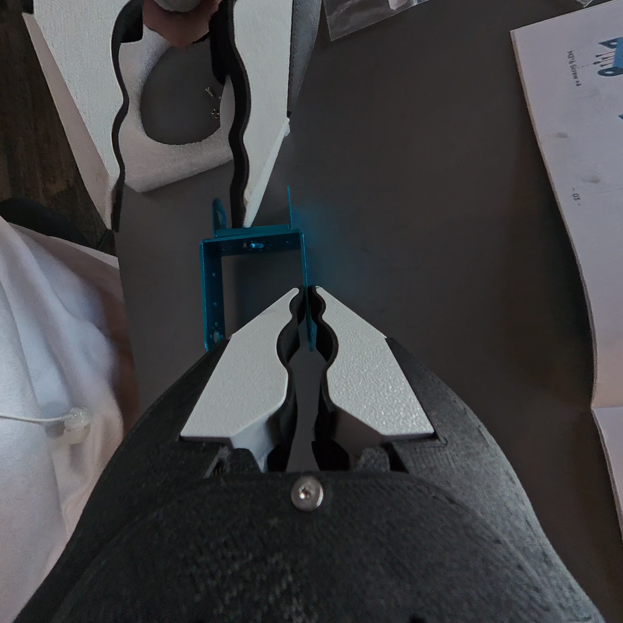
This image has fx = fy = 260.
From the look of it, the point at [227, 403] is 72 millimetres from the camera.
In the depth comparison of the point at [83, 204] and the point at [340, 138], the closer one is the point at [340, 138].
The distance from the point at [227, 403] to the point at [340, 138] is 166 millimetres.
In camera coordinates, the point at [526, 238] has a depth of 138 millimetres.
The estimated depth of the point at [91, 371] from the camera is 173 millimetres.
In this image, the depth of the point at [382, 47] is roughly 161 millimetres.
The point at [406, 128] sits 155 millimetres from the camera.
Measured point to point, the point at [83, 204] and the point at [91, 371] are 2024 millimetres apart.
